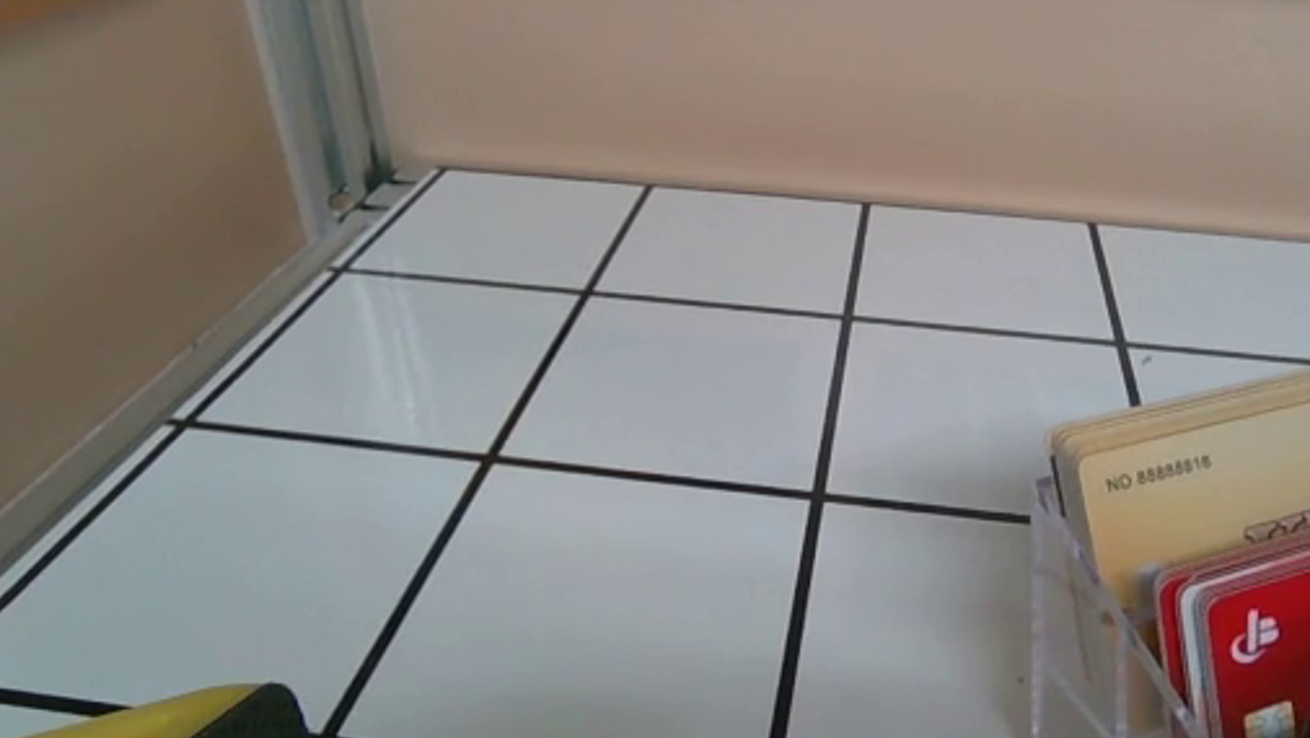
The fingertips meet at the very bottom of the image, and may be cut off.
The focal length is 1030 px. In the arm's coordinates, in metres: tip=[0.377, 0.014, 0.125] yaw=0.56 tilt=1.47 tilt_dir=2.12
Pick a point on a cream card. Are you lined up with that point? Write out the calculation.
Cream card: pixel (1236, 475)
Spot straight below the gripper: below the picture
Error right in the picture ≈ 0.091 m
Error up in the picture ≈ 0.102 m
Picture right, in the arm's axes = (cos(yaw), sin(yaw)) = (cos(0.56), sin(0.56)) = (0.847, 0.531)
Picture up, in the arm's axes = (-sin(yaw), cos(yaw)) = (-0.531, 0.847)
Move = error right * picture right + error up * picture up = 0.091 * (0.847, 0.531) + 0.102 * (-0.531, 0.847) = (0.023, 0.135) m
New position = tip + move = (0.377, 0.014) + (0.023, 0.135) = (0.400, 0.149) m
Length of the move = sqrt(0.023^2 + 0.135^2) = 0.137 m
Lined up (within 0.02 m)? 0.137 >= 0.02, so no
